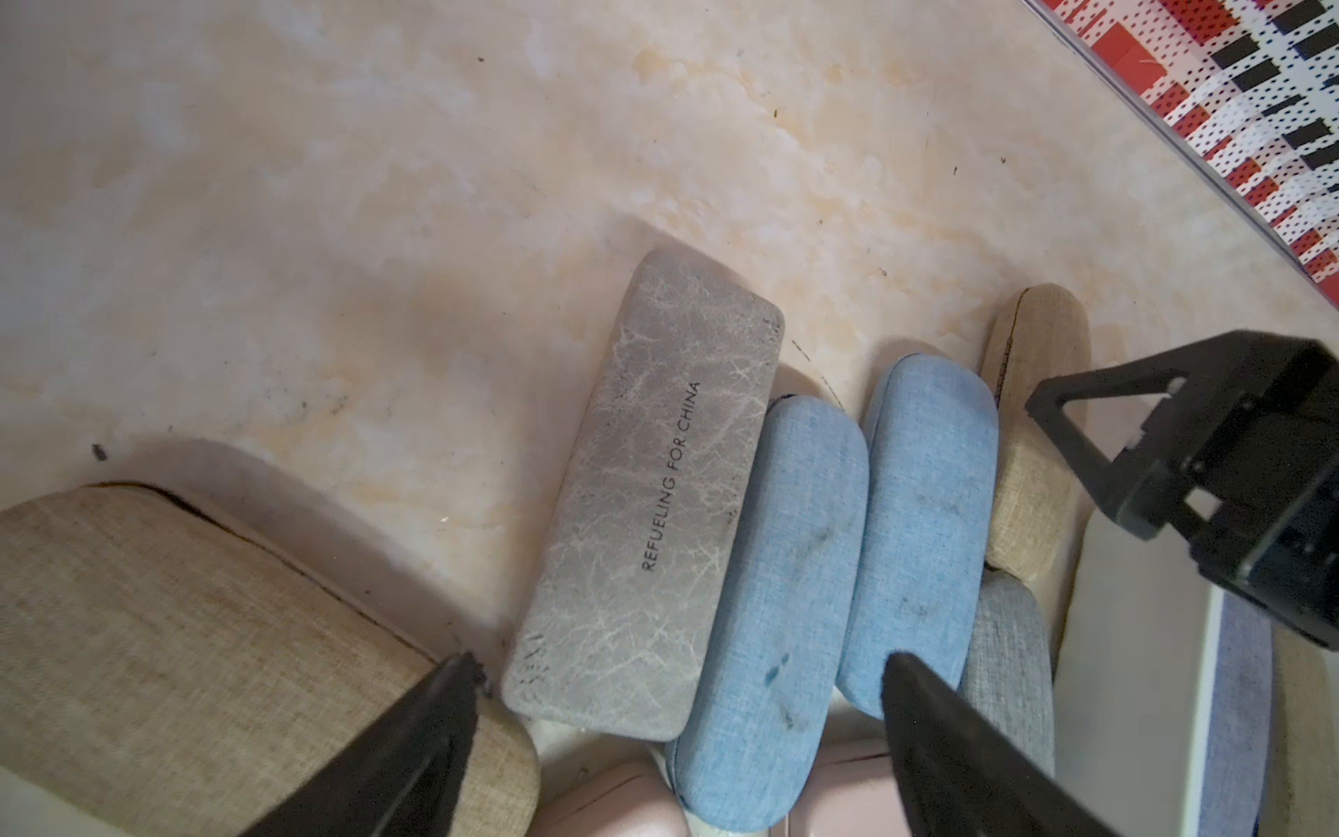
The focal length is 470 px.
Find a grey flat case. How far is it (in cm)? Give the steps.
Position in the image: (645, 494)
Edge pixels: (566, 471), (736, 525)
Span in pixels = sqrt((736 - 566)^2 + (525 - 471)^2) = 178 px
Physical span: about 6.5 cm
Distance from the camera = focal length * physical span / span in pixels = 470 * 6.5 / 178 = 17.2 cm
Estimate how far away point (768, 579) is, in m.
0.17
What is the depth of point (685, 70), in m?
0.23
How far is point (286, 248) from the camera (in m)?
0.17
